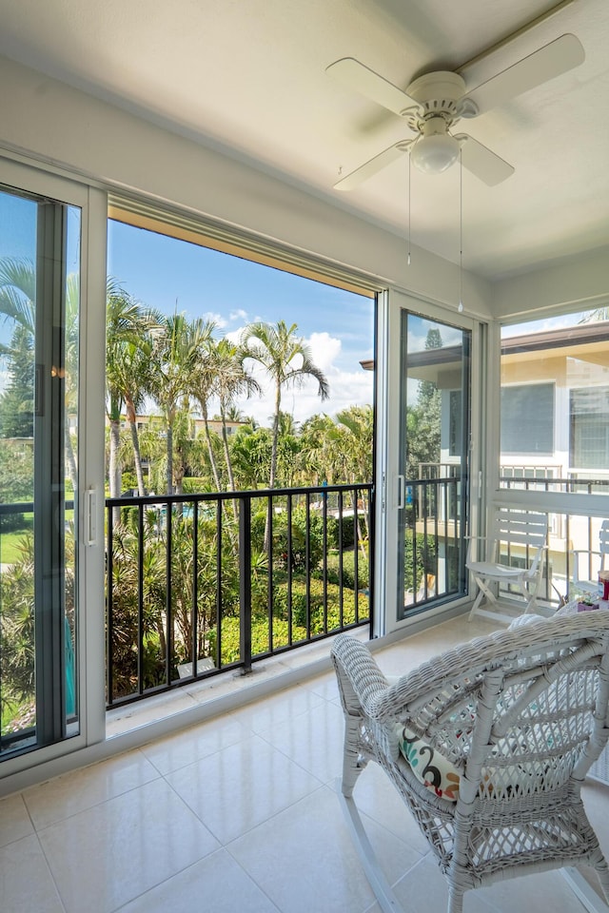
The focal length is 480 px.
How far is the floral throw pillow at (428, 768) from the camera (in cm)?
115.3
